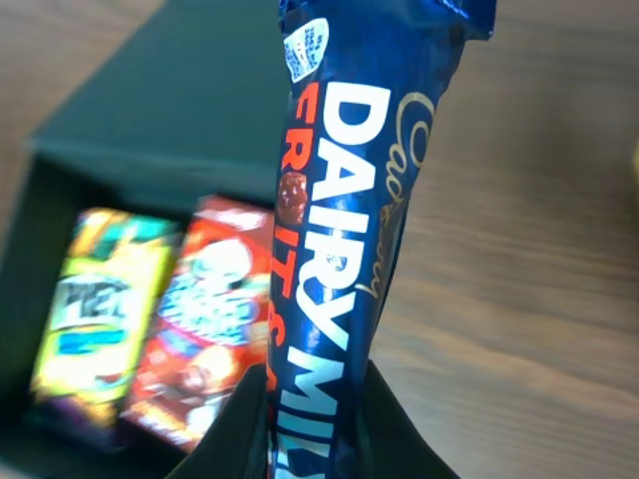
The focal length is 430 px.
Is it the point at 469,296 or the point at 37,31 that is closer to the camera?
the point at 469,296

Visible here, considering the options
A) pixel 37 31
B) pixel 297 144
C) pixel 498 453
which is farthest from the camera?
pixel 37 31

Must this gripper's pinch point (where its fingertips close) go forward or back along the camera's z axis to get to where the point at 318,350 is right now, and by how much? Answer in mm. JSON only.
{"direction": "back", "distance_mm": 26}

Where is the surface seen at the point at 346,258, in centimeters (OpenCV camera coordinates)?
(0.4, 0.3, 6.6)

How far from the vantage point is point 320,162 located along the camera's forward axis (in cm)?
6.4

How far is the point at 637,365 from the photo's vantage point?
234mm

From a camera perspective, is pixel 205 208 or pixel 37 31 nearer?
pixel 205 208

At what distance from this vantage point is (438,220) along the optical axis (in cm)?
27.3

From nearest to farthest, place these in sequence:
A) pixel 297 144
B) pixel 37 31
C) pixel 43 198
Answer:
pixel 297 144 → pixel 43 198 → pixel 37 31

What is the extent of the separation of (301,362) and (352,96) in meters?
0.042

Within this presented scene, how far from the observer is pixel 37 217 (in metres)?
0.269

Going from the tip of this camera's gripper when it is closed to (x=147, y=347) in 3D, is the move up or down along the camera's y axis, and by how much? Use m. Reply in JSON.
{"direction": "down", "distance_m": 0.030}

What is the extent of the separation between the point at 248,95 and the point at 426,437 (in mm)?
227

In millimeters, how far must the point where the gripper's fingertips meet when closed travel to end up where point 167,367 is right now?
177

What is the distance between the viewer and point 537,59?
279 mm

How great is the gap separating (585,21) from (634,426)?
240 millimetres

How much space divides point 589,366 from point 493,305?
5.7 centimetres

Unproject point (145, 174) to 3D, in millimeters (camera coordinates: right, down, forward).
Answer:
(-106, -39, 259)

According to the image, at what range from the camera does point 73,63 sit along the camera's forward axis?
0.375 meters

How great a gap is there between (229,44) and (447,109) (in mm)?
157

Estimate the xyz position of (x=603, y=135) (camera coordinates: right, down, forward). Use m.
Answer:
(0.169, -0.062, 0.260)

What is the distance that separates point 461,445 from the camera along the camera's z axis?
0.804 feet

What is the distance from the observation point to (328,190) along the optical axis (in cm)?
6.4

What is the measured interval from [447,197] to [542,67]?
0.338ft

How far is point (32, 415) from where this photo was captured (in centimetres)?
27.5

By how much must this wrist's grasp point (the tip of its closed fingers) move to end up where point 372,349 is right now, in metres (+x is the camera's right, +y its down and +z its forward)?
(0.036, 0.033, 0.172)
